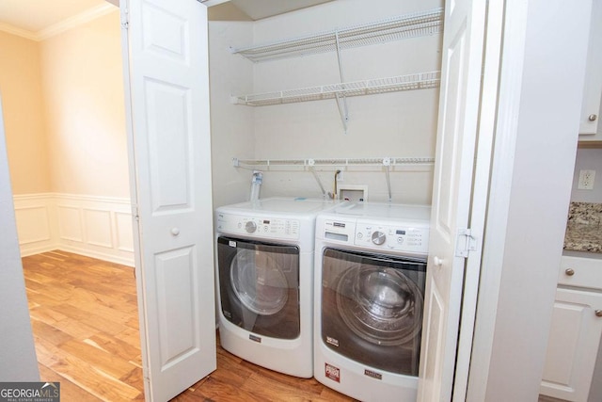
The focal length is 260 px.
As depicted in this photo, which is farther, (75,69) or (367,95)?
(75,69)

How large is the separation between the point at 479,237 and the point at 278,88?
196cm

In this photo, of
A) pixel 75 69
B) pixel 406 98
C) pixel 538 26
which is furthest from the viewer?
pixel 75 69

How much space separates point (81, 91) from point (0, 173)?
3513 mm

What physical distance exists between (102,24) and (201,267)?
322 cm

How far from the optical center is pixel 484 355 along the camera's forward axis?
74cm

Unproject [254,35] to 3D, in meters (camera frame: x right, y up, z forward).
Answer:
(-0.40, 1.42, 2.25)

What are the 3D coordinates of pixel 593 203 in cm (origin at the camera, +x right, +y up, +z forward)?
(162, -2, 145)

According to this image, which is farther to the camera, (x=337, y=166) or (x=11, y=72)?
(x=11, y=72)

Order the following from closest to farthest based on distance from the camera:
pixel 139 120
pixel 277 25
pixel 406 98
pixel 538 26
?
pixel 538 26 → pixel 139 120 → pixel 406 98 → pixel 277 25

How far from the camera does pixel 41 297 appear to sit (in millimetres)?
2422

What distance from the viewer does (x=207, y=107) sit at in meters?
1.45

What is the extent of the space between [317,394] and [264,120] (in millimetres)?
1997

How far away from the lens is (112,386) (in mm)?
1460

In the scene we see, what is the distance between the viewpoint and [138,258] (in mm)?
1230

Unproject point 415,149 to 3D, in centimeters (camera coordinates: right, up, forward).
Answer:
(79, 36, 182)

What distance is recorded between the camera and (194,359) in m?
1.46

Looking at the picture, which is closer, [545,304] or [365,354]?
[545,304]

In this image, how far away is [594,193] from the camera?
145cm

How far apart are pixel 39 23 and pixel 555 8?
16.0 ft

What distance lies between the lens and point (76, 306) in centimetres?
228

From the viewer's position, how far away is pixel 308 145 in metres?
2.16

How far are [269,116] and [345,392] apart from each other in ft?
6.63
